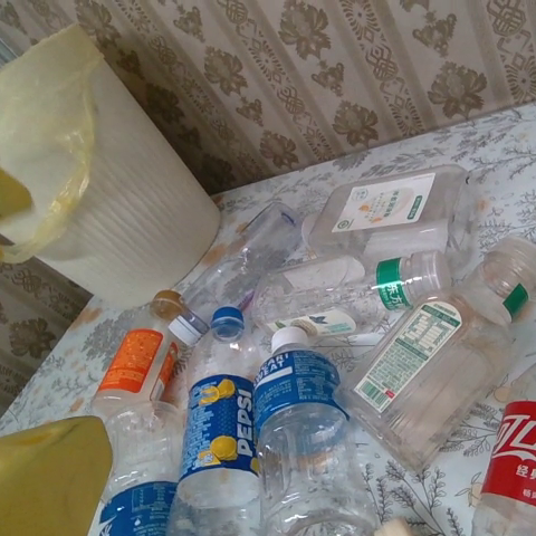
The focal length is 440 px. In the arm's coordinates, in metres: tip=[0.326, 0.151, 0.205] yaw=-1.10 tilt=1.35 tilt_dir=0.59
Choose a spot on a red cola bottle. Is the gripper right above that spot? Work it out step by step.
Red cola bottle: pixel (518, 444)
Where the gripper would land: below the picture
Offset right in the picture ≈ 0.026 m
Offset up in the picture ≈ 0.049 m
Picture right, in the arm's axes = (cos(yaw), sin(yaw)) = (cos(-1.10), sin(-1.10)) = (0.454, -0.891)
Picture up, in the arm's axes = (-sin(yaw), cos(yaw)) = (0.891, 0.454)
Move = offset right * picture right + offset up * picture up = 0.026 * (0.454, -0.891) + 0.049 * (0.891, 0.454) = (0.055, -0.001) m
New position = tip + move = (0.326, 0.151) + (0.055, -0.001) = (0.381, 0.150) m
Distance to move = sqrt(0.055^2 + (-0.001)^2) = 0.055 m
Lined up (within 0.02 m)? 0.055 >= 0.02, so no
